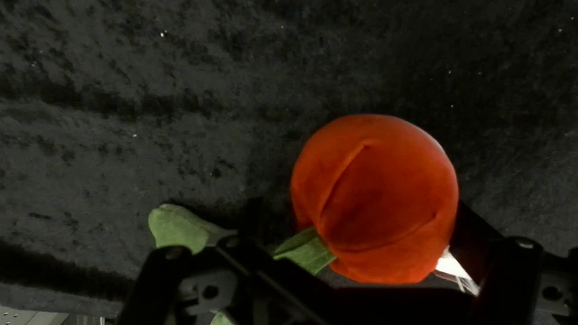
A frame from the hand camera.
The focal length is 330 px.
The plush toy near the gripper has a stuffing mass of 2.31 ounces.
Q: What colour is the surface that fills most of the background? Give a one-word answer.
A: Black
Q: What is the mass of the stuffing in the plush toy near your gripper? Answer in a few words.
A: 2.31 ounces
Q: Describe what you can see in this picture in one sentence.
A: A soft, round orange-red toy with green leafy parts sits at my black gripper, over a dark, worn-looking fabric surface.
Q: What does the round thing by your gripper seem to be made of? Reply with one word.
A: Fabric
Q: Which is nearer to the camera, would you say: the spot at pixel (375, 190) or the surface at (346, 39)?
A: The spot at pixel (375, 190).
